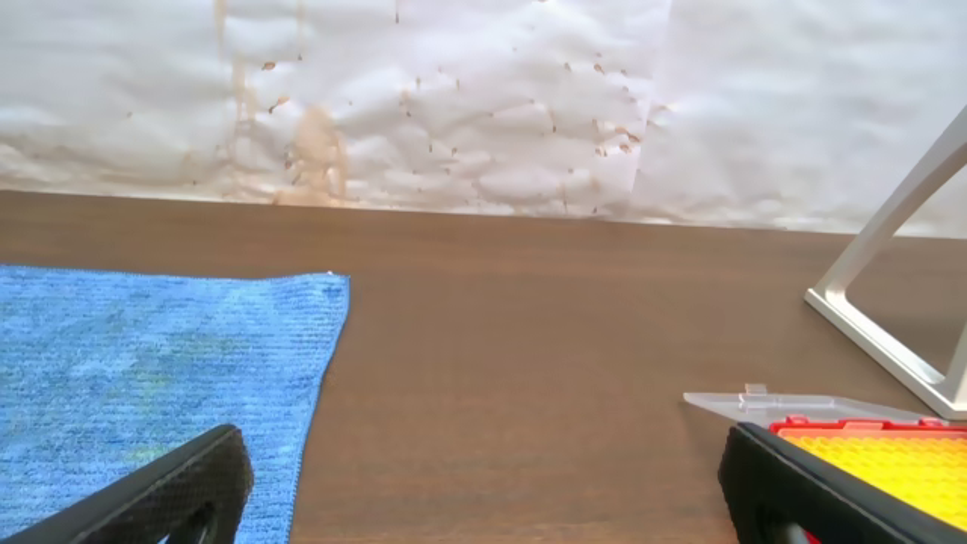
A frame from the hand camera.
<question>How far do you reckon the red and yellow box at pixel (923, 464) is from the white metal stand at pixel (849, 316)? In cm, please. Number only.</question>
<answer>24.8</answer>
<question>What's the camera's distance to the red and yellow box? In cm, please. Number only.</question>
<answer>25.3</answer>
